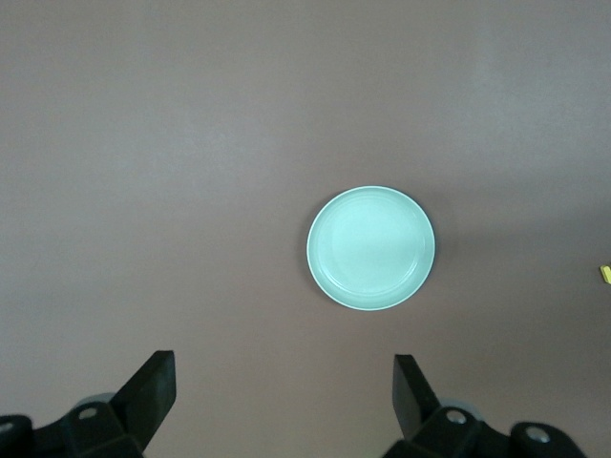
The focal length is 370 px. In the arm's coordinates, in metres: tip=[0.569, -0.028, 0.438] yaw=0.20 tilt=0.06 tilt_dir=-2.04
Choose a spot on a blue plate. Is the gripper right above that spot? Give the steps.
Blue plate: at (372, 238)
Spot straight below the gripper: (311, 237)
Offset right in the picture ≈ 0.098 m
Offset up in the picture ≈ -0.006 m
Picture right, in the arm's axes = (cos(yaw), sin(yaw)) = (cos(0.20), sin(0.20)) = (0.980, 0.199)
Picture up, in the arm's axes = (-sin(yaw), cos(yaw)) = (-0.199, 0.980)
Move = offset right · picture right + offset up · picture up = 0.098 · (0.980, 0.199) + (-0.006) · (-0.199, 0.980) = (0.097, 0.014) m
Target = tip + move = (0.569, -0.028) + (0.097, 0.014) = (0.666, -0.014) m
Distance to move = √(0.097² + 0.014²) = 0.098 m
Lined up (within 0.02 m)? 0.098 ≥ 0.02, so no
